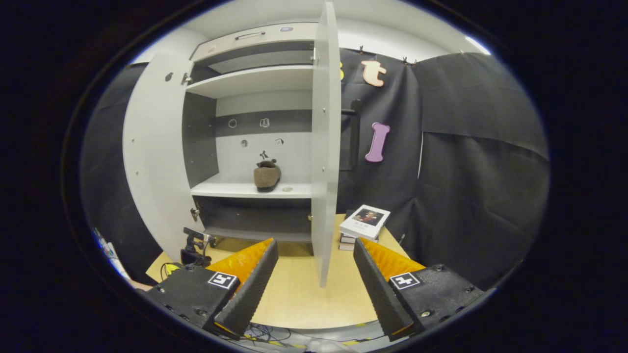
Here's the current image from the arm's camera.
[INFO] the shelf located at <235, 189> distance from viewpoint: 20.5 in.
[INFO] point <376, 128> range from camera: 36.9 in.
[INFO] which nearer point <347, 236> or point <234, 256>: Point <234, 256>.
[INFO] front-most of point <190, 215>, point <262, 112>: Point <190, 215>.
